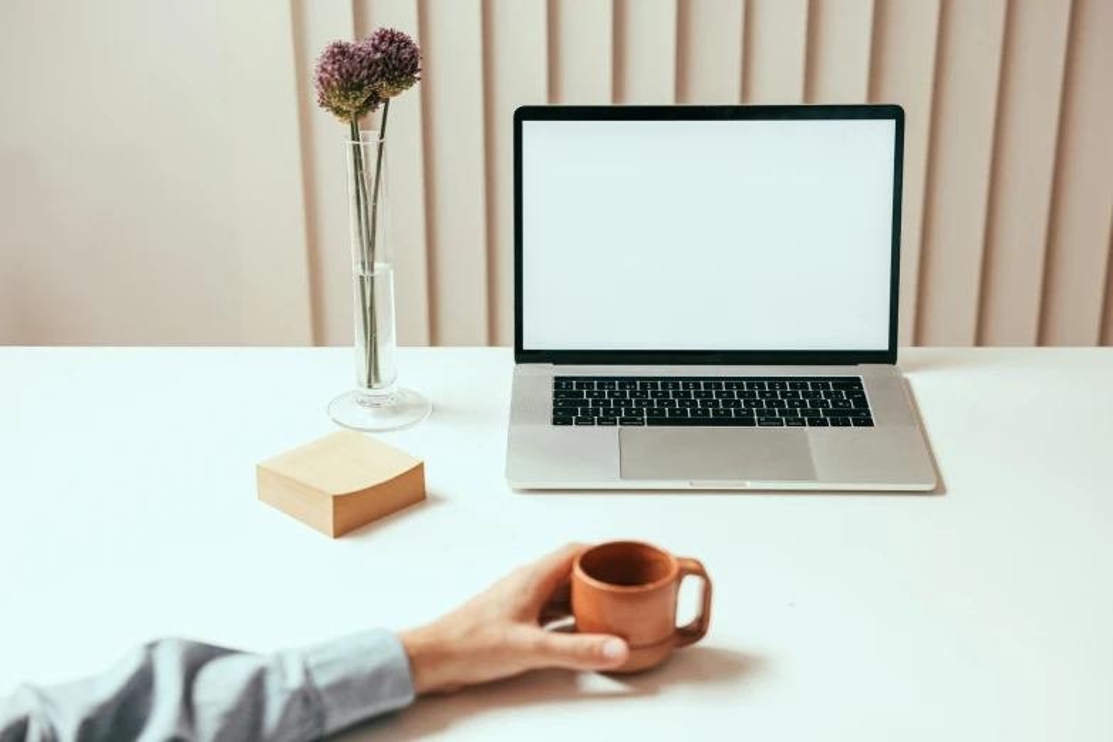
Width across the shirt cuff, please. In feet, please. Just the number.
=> 0.2
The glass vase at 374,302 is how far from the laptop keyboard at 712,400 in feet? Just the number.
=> 1.0
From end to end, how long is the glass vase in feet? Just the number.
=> 0.8
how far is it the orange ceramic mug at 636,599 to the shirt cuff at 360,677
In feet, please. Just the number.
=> 0.6
